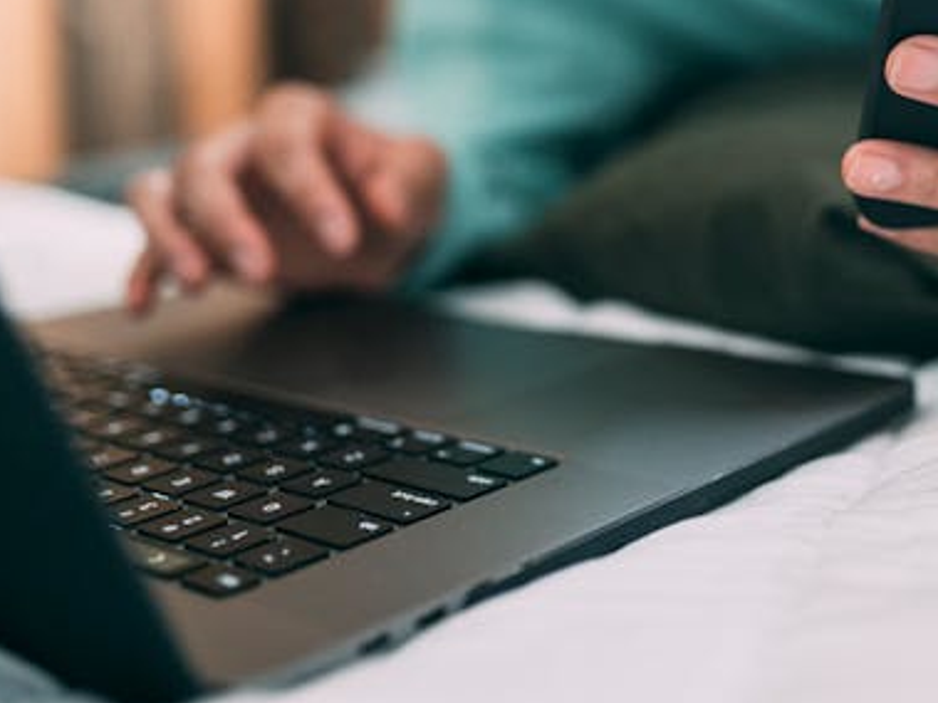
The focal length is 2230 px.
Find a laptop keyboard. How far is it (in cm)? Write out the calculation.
Location: (256, 476)
Edge pixels: (77, 446), (543, 471)
Apparent span = √((543 − 77)² + (471 − 446)²) = 467 px
Real span ≈ 13.3 cm
Distance = focal length × real span ÷ apparent span = 2230 × 13.3 ÷ 467 = 63.5 cm
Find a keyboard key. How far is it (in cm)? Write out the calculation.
Location: (436, 478)
Edge pixels: (367, 469), (503, 486)
Apparent span = √((503 − 367)² + (486 − 469)²) = 137 px
Real span ≈ 3.9 cm
Distance = focal length × real span ÷ apparent span = 2230 × 3.9 ÷ 137 = 63.5 cm
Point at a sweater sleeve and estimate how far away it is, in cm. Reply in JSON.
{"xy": [496, 25], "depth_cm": 110.0}
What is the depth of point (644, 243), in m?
0.854
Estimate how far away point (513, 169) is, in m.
1.059
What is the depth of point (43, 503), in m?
0.499
